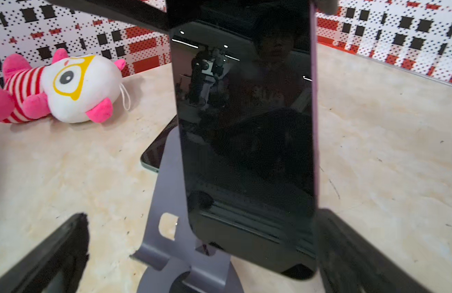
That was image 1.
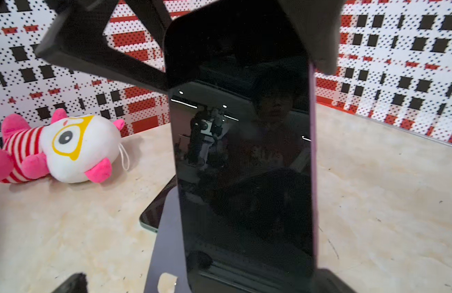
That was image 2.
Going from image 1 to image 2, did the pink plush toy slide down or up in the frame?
down
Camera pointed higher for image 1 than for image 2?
no
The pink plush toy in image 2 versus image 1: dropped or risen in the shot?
dropped
